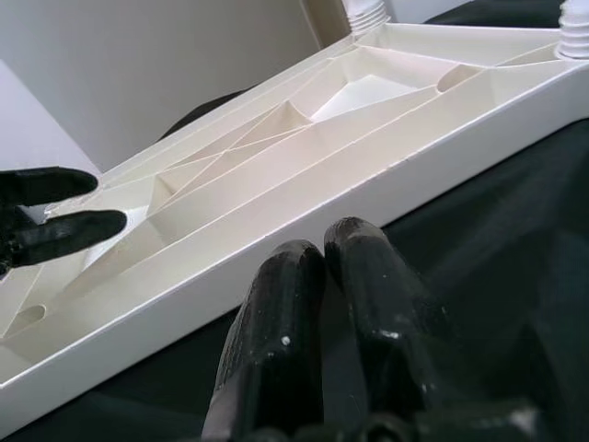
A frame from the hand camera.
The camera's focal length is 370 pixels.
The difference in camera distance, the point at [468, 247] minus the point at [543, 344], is 0.040 metres.
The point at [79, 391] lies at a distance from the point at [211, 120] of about 0.295 metres.
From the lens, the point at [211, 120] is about 0.407 metres away.
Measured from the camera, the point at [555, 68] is 0.174 metres away.
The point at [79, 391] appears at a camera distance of 0.185 metres.
